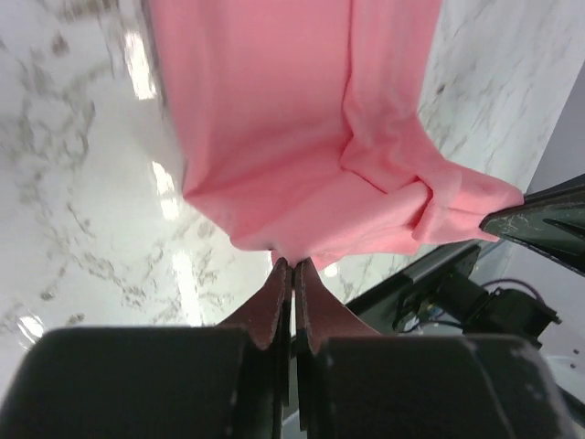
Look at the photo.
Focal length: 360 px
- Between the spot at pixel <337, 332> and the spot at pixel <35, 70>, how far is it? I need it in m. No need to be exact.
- Approx. 0.16 meters
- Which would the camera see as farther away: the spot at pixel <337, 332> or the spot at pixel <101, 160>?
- The spot at pixel <101, 160>
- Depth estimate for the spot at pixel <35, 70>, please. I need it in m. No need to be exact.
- Approx. 0.15 meters
